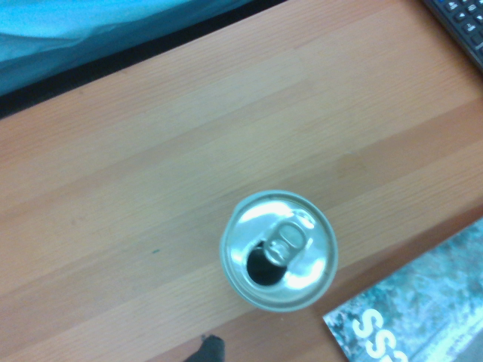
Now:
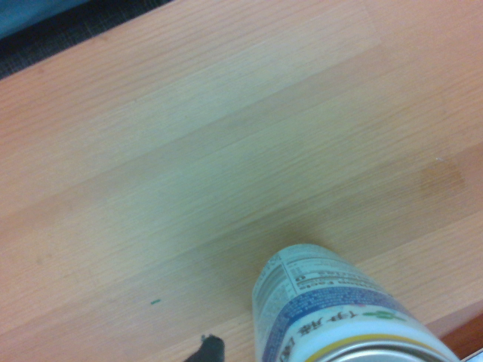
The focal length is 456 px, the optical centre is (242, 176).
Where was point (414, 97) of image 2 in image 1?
[331, 112]
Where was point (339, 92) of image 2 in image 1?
[282, 108]
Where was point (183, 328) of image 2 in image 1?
[175, 269]
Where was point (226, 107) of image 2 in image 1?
[206, 118]
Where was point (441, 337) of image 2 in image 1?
[355, 274]
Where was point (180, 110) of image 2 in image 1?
[175, 119]
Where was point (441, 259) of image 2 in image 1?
[353, 219]
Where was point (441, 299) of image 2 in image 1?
[354, 246]
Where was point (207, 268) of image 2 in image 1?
[193, 227]
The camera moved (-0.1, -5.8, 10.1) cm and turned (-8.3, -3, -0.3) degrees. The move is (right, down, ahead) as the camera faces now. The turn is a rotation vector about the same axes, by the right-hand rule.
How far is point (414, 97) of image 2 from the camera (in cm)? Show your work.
In image 1: (331, 112)
Lens distortion: small
Without the rotation = (331, 112) rotated by (8.3, 3, 0.3) degrees = (360, 42)
Disparity in y = 42 - 97 = -55 px
Pixels from centre = 42 - 176 = -134 px
Depth = (focal length * move down - pixels from centre * move ahead) / disparity = (456 * (-5.8) - (-134) * 10.1) / (-55) = (-2644.8 - (-1353.4)) / (-55) = -1291.4 / (-55) = 23.5 cm
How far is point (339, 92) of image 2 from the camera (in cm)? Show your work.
In image 1: (282, 108)
Lens distortion: small
Without the rotation = (282, 108) rotated by (8.3, 3, 0.3) degrees = (309, 38)
Disparity in y = 38 - 92 = -54 px
Pixels from centre = 38 - 176 = -138 px
Depth = (focal length * move down - pixels from centre * move ahead) / disparity = (456 * (-5.8) - (-138) * 10.1) / (-54) = (-2644.8 - (-1393.8)) / (-54) = -1251 / (-54) = 23.2 cm
